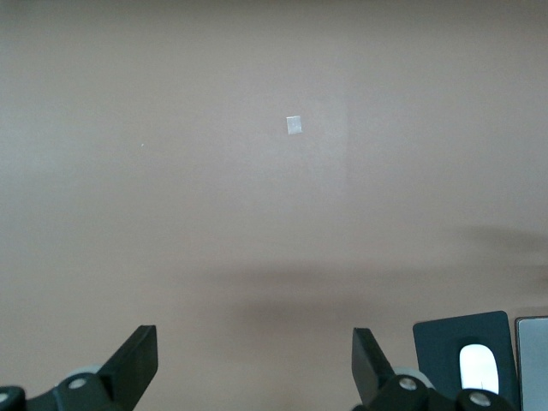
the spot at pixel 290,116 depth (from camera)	22.8 inches.
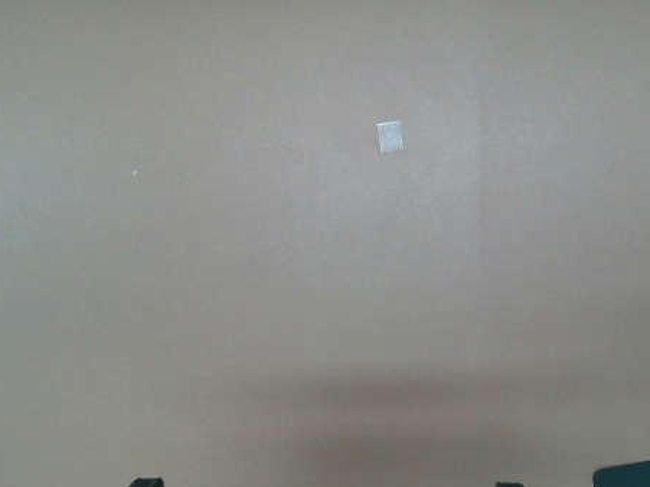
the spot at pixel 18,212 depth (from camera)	25.5 inches.
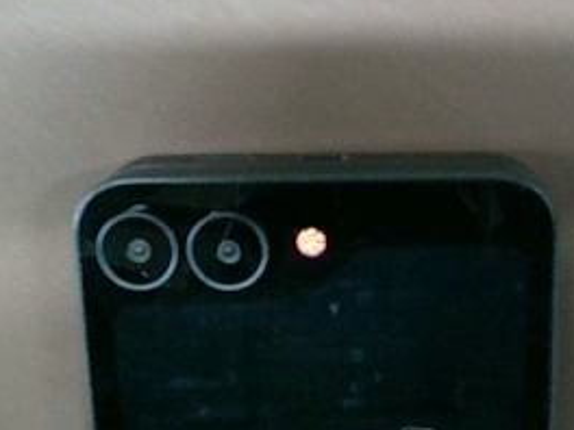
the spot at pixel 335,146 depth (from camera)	5.5 inches.
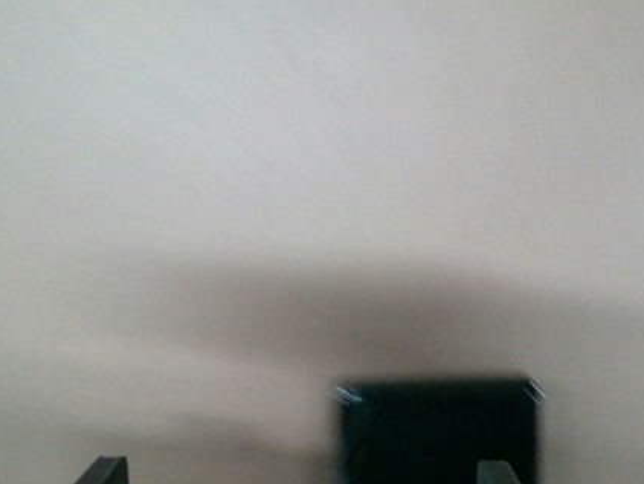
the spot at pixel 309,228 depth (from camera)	7.9 inches.
